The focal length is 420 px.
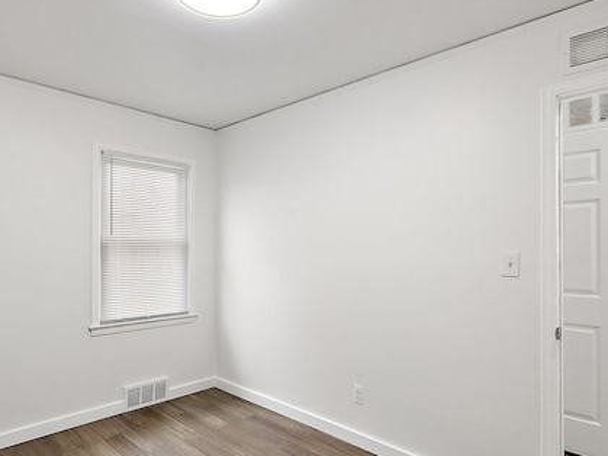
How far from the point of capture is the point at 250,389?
3726mm

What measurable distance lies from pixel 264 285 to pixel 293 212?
0.71 metres

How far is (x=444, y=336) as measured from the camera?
8.49ft

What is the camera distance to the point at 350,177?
311cm

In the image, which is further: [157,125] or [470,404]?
[157,125]

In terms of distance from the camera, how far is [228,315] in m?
3.99

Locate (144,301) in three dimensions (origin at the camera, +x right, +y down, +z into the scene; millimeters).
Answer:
(-1430, 658, 3556)

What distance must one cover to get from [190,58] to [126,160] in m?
1.24

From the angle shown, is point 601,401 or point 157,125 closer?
point 601,401

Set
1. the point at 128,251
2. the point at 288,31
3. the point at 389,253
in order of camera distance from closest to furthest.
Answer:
the point at 288,31 → the point at 389,253 → the point at 128,251

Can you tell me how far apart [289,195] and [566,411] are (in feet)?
8.36

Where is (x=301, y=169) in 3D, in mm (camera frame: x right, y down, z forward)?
(-39, -467, 3438)

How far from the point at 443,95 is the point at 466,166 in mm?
472

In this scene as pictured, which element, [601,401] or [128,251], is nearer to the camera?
[601,401]

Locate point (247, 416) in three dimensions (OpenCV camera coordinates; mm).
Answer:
(-482, 1582, 3365)

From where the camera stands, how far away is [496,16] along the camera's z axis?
233 centimetres

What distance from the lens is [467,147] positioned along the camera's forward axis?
2570mm

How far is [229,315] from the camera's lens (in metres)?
3.98

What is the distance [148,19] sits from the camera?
86.9 inches

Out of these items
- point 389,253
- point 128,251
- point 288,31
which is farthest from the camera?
point 128,251

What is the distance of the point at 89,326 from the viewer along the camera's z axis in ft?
10.3

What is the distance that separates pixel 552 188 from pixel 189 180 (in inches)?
115

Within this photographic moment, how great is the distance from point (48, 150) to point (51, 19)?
1141mm
